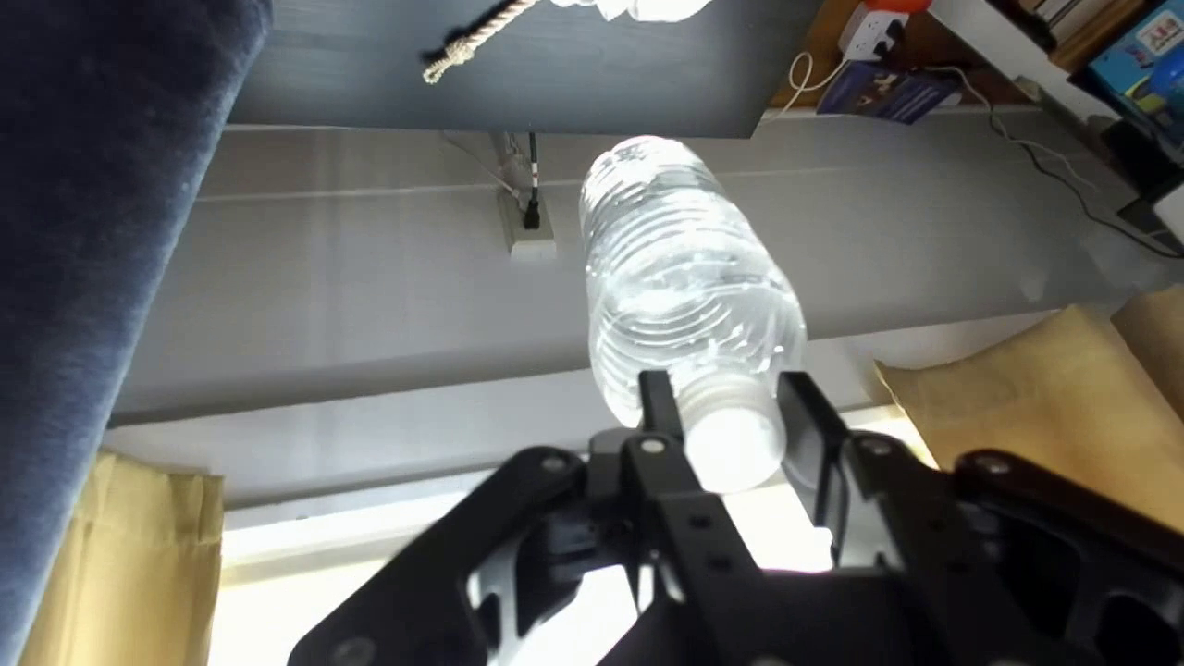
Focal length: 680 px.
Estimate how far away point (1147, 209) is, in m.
1.352
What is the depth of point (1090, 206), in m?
1.474
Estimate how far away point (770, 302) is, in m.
0.179
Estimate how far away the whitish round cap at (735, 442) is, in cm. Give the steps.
Physical size ~ 2.8 cm
Opposite edges: (724, 373), (743, 490)
Size in the image = sqrt((743 - 724)**2 + (490 - 373)**2) = 119 px
Distance from the camera = focal length * physical size / size in the image = 680 * 2.8 / 119 = 16.0 cm
